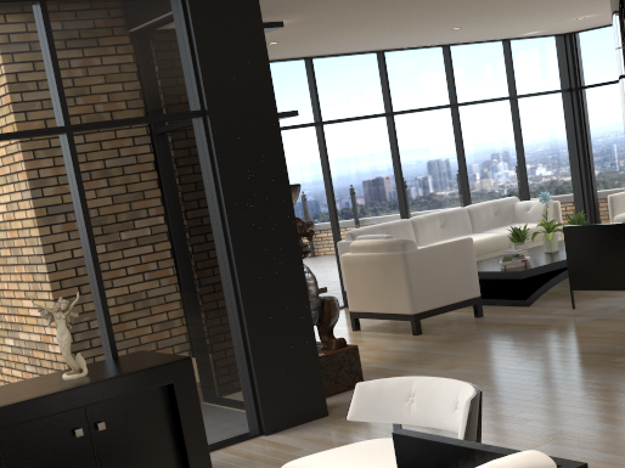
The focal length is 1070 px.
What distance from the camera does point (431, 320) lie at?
33.3 ft

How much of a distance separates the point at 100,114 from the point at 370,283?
411 centimetres

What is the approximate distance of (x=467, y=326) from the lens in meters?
9.50

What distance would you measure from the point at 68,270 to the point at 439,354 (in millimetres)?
3369

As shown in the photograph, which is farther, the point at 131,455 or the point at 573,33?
the point at 573,33

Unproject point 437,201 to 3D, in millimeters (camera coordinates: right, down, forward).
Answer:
(1484, -384, 12823)

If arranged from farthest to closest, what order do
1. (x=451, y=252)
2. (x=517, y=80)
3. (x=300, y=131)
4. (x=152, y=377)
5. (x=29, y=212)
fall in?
(x=517, y=80) → (x=300, y=131) → (x=451, y=252) → (x=29, y=212) → (x=152, y=377)

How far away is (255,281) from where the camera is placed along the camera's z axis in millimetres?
6722

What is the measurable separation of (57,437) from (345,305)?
682 centimetres

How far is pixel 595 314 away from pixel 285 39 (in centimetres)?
367

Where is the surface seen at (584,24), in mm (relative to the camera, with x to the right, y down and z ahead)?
(3289, -2510, 13186)

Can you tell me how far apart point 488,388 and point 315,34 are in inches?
163

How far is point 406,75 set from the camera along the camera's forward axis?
12.6 m

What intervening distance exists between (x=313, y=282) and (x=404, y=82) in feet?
17.9

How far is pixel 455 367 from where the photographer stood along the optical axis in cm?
784

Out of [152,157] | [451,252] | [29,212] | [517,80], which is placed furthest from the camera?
[517,80]

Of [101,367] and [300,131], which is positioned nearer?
[101,367]

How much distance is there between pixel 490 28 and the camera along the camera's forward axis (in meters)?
11.8

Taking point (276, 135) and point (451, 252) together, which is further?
point (451, 252)

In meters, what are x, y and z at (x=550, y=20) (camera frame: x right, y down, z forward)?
(2.59, -2.31, 11.90)

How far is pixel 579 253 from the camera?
9.32 meters

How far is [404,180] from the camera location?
41.2ft

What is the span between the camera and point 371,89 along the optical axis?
12.3 metres
